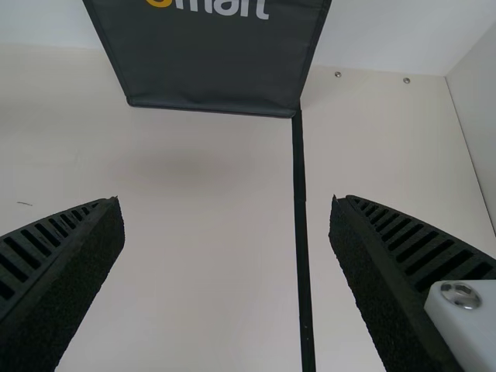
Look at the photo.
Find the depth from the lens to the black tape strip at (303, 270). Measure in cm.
42.9
